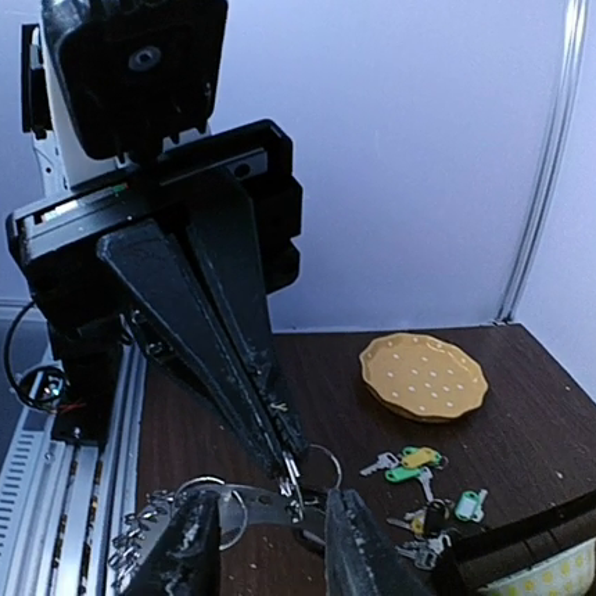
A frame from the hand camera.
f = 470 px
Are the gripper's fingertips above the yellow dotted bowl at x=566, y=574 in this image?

yes

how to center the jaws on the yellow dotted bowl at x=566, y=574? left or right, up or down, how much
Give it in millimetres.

238 to the right, 249 down

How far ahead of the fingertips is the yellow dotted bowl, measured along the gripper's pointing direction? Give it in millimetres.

80

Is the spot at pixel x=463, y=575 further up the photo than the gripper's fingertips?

no

